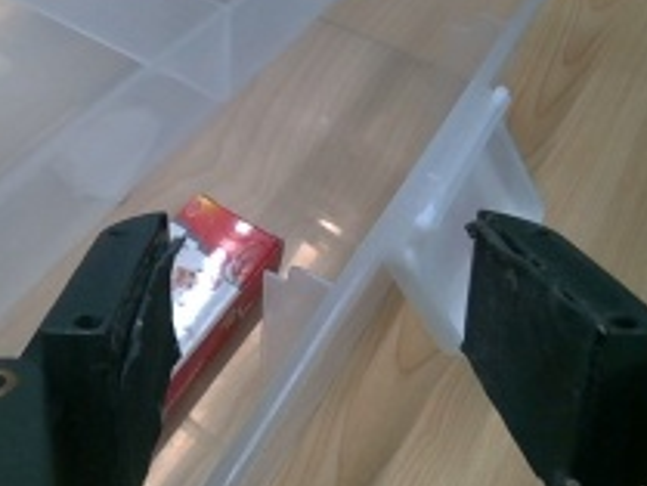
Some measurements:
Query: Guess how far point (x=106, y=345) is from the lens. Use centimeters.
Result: 7 centimeters from the camera.
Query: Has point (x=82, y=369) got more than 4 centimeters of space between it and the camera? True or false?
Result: True
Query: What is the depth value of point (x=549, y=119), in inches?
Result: Somewhere near 14 inches.
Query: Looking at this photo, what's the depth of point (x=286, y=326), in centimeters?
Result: Maybe 27 centimeters.
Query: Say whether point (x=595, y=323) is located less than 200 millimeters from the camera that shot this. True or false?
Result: True
